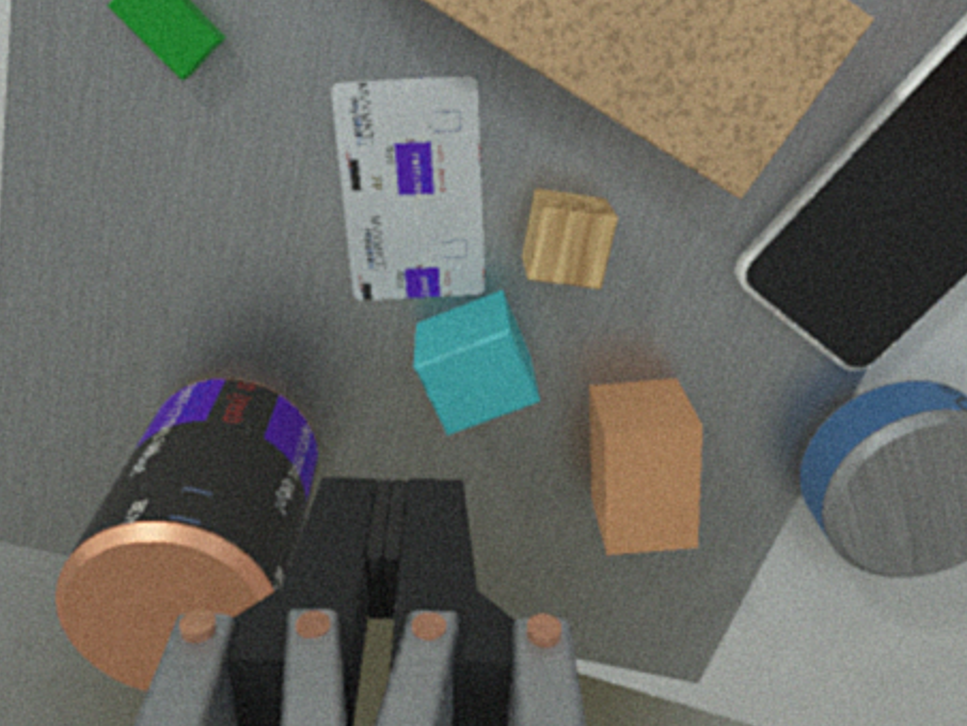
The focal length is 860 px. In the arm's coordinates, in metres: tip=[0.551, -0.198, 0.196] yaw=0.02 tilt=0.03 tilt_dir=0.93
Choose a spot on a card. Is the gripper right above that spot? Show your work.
Card: at (410, 186)
Where the gripper would land: (420, 197)
Gap right in the picture ≈ -0.004 m
Gap up in the picture ≈ 0.004 m
Picture right, in the arm's axes = (cos(yaw), sin(yaw)) = (cos(0.02), sin(0.02)) = (1.000, 0.020)
Picture up, in the arm's axes = (-sin(yaw), cos(yaw)) = (-0.020, 1.000)
Move = gap right × picture right + gap up × picture up = -0.004 × (1.000, 0.020) + 0.004 × (-0.020, 1.000) = (-0.004, 0.004) m
Goal = tip + move = (0.551, -0.198) + (-0.004, 0.004) = (0.547, -0.194) m
Length of the move = √((-0.004)² + 0.004²) = 0.006 m
Lined up (within 0.02 m)? 0.006 < 0.02, so yes
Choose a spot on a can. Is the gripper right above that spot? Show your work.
Can: at (188, 524)
Where the gripper would land: (420, 197)
Gap right in the picture ≈ -0.073 m
Gap up in the picture ≈ -0.080 m
Picture right, in the arm's axes = (cos(yaw), sin(yaw)) = (cos(0.02), sin(0.02)) = (1.000, 0.020)
Picture up, in the arm's axes = (-sin(yaw), cos(yaw)) = (-0.020, 1.000)
Move = gap right × picture right + gap up × picture up = -0.073 × (1.000, 0.020) + (-0.080) × (-0.020, 1.000) = (-0.071, -0.081) m
Goal = tip + move = (0.551, -0.198) + (-0.071, -0.081) = (0.480, -0.279) m
Length of the move = √((-0.071)² + (-0.081)²) = 0.108 m
Lined up (within 0.02 m)? 0.108 ≥ 0.02, so no
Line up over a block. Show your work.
Block: at (568, 238)
Where the gripper would land: (420, 197)
Gap right in the picture ≈ 0.055 m
Gap up in the picture ≈ -0.007 m
Picture right, in the arm's axes = (cos(yaw), sin(yaw)) = (cos(0.02), sin(0.02)) = (1.000, 0.020)
Picture up, in the arm's axes = (-sin(yaw), cos(yaw)) = (-0.020, 1.000)
Move = gap right × picture right + gap up × picture up = 0.055 × (1.000, 0.020) + (-0.007) × (-0.020, 1.000) = (0.055, -0.006) m
Goal = tip + move = (0.551, -0.198) + (0.055, -0.006) = (0.606, -0.204) m
Length of the move = √(0.055² + (-0.006)²) = 0.055 m
Lined up already (within 0.02 m)? 0.055 ≥ 0.02, so no
